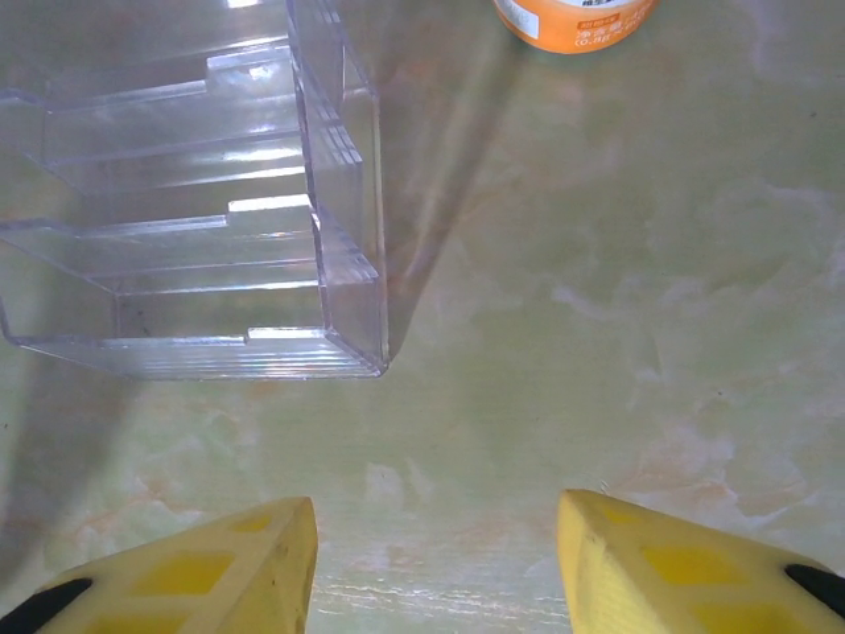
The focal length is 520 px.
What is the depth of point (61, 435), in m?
0.202
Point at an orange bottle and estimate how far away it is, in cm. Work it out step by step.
Pixel: (568, 27)
Opposite edges: (508, 27), (638, 27)
Size in pixels = 638 − 508 = 130 px
Actual size ≈ 3.7 cm
Distance = focal length × actual size ÷ size in pixels = 520 × 3.7 ÷ 130 = 14.8 cm
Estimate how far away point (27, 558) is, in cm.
20.8
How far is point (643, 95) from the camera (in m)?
0.155
